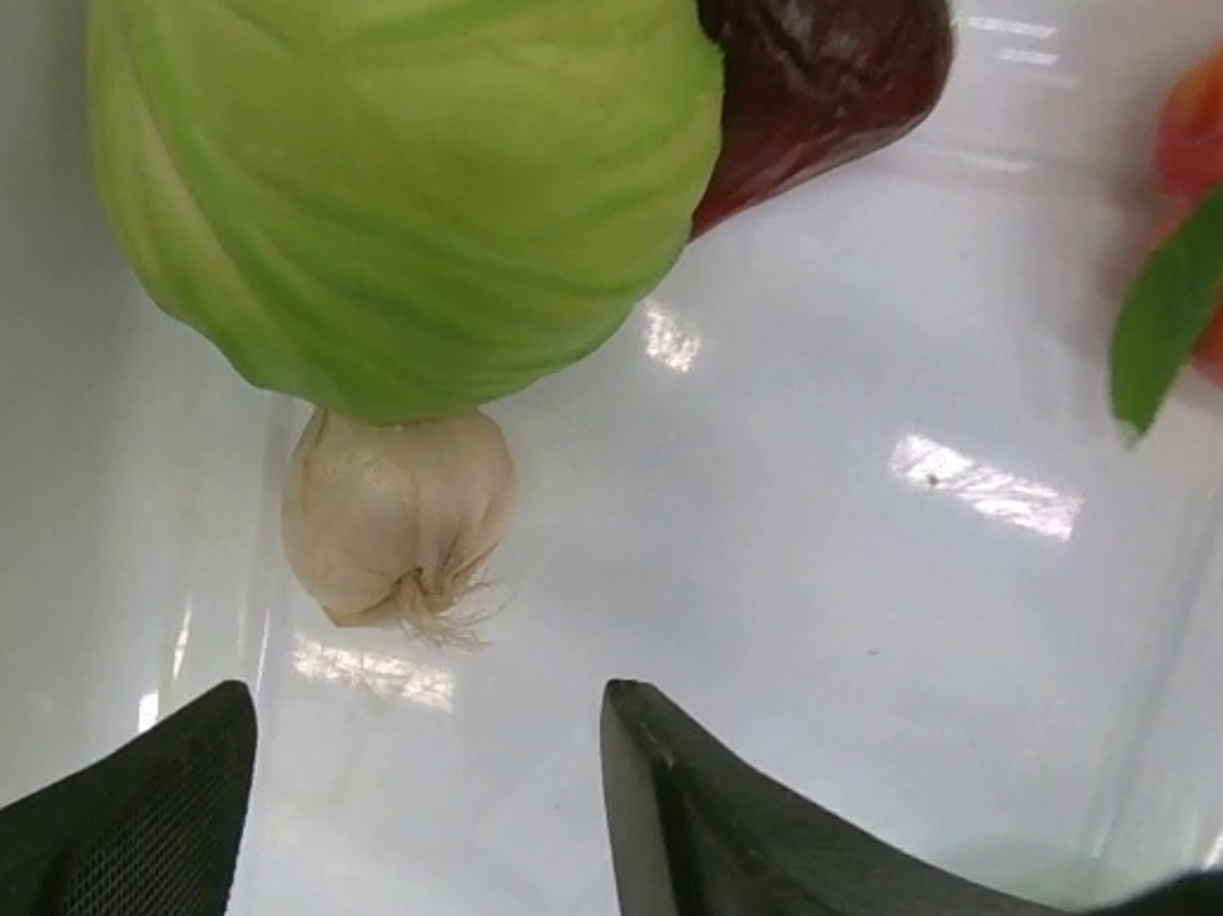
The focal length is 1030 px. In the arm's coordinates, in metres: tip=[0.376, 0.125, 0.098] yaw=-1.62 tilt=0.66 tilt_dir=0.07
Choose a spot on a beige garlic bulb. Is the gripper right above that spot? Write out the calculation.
Beige garlic bulb: at (360, 548)
Where the gripper would land: (465, 598)
Gap right in the image ≈ -0.019 m
Gap up in the image ≈ 0.013 m
Image right, in the arm's axes = (cos(yaw), sin(yaw)) = (cos(-1.62), sin(-1.62)) = (-0.049, -0.999)
Image up, in the arm's axes = (-sin(yaw), cos(yaw)) = (0.999, -0.049)
Move = gap right × image right + gap up × image up = -0.019 × (-0.049, -0.999) + 0.013 × (0.999, -0.049) = (0.014, 0.018) m
New position = tip + move = (0.376, 0.125) + (0.014, 0.018) = (0.390, 0.143) m
Distance to move = √(0.014² + 0.018²) = 0.023 m
Lined up (within 0.02 m)? 0.023 ≥ 0.02, so no
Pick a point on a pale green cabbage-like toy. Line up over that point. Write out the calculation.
Pale green cabbage-like toy: at (407, 166)
Where the gripper would land: (465, 598)
Gap right in the image ≈ -0.002 m
Gap up in the image ≈ 0.072 m
Image right, in the arm's axes = (cos(yaw), sin(yaw)) = (cos(-1.62), sin(-1.62)) = (-0.049, -0.999)
Image up, in the arm's axes = (-sin(yaw), cos(yaw)) = (0.999, -0.049)
Move = gap right × image right + gap up × image up = -0.002 × (-0.049, -0.999) + 0.072 × (0.999, -0.049) = (0.072, -0.002) m
New position = tip + move = (0.376, 0.125) + (0.072, -0.002) = (0.448, 0.123) m
Distance to move = √(0.072² + (-0.002)²) = 0.072 m
Lined up to begin with (within 0.02 m)? 0.072 ≥ 0.02, so no
